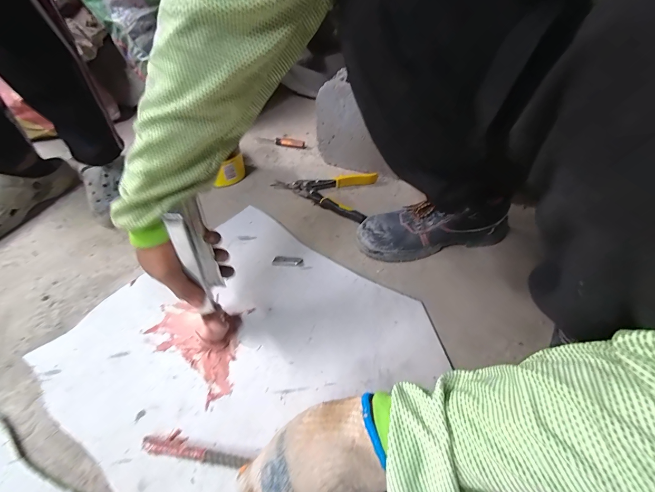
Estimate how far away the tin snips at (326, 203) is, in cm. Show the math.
Endpoints: (274, 187), (360, 212)
Actual size ~ 20.5 cm
Size in pixels = sqrt((360 - 274)**2 + (212 - 187)**2) = 90 px
Focal length ~ 310 px
Distance = focal length * actual size / size in pixels = 310 * 20.5 / 90 = 70.6 cm
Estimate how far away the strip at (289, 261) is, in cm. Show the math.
Endpoints: (272, 260), (303, 261)
Actual size ~ 5.5 cm
Size in pixels = sqrt((303 - 272)**2 + (261 - 260)**2) = 31 px
Distance = focal length * actual size / size in pixels = 310 * 5.5 / 31 = 55.0 cm
